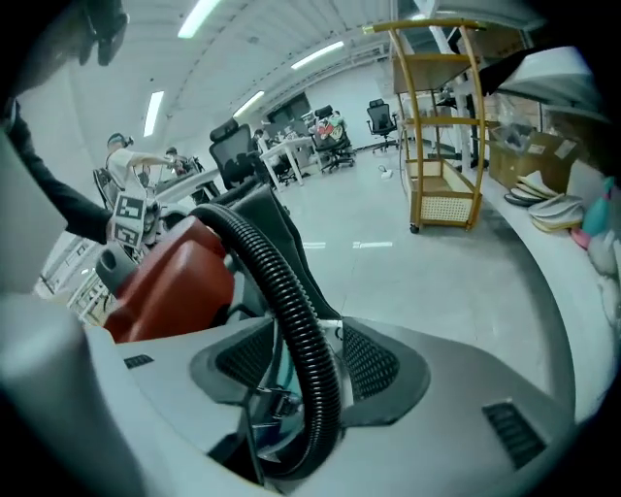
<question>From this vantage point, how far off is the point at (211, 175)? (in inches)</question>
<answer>About 50.9 in.</answer>
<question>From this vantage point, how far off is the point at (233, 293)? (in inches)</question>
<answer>About 4.9 in.</answer>
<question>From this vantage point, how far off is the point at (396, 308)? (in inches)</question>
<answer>About 14.9 in.</answer>
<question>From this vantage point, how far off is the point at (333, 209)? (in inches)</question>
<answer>About 43.2 in.</answer>
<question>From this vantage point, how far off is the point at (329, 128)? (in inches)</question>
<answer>About 81.2 in.</answer>
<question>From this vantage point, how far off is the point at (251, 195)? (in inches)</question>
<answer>About 10.1 in.</answer>
